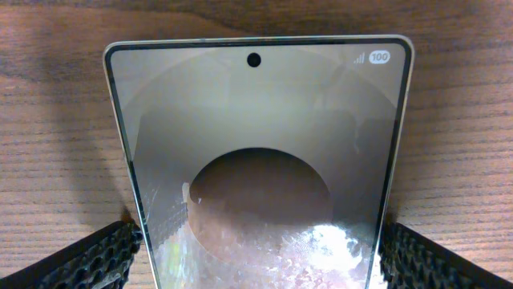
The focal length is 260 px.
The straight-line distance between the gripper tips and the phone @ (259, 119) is 4.6 centimeters.
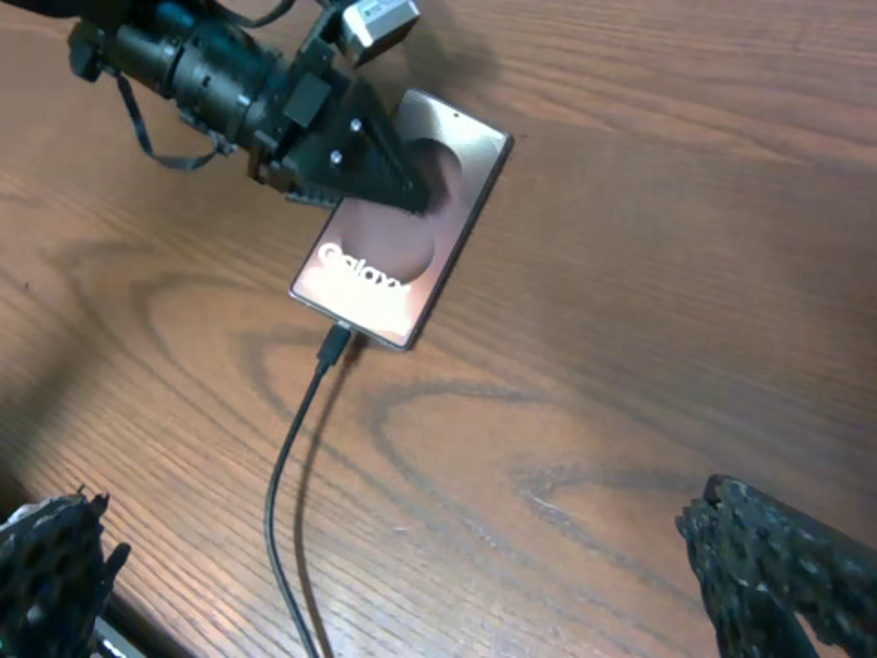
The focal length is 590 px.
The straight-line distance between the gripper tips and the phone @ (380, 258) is 27.2 centimeters.
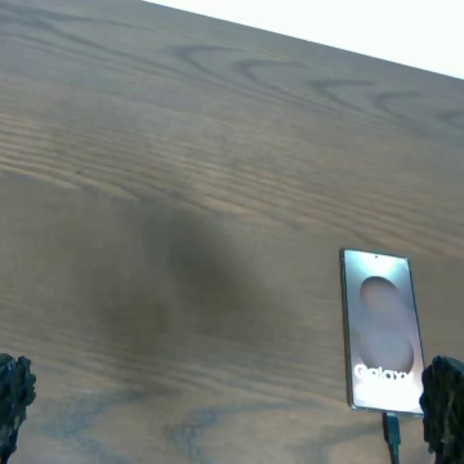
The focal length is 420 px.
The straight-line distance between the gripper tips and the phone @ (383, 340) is 35.1 centimeters.
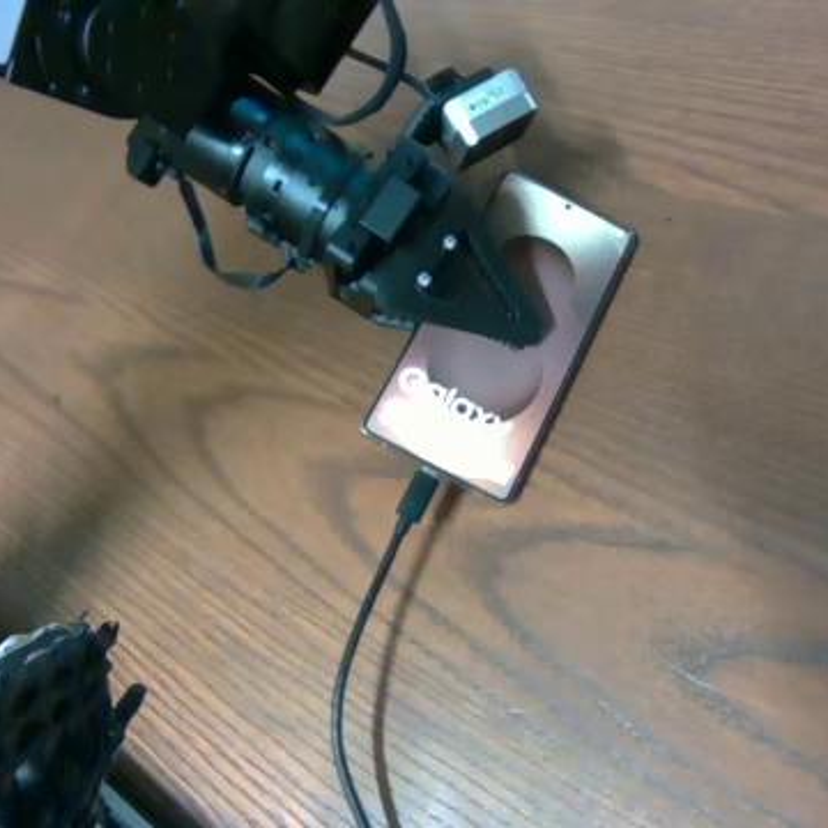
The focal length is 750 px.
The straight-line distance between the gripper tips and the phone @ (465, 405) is 26.7 centimeters.
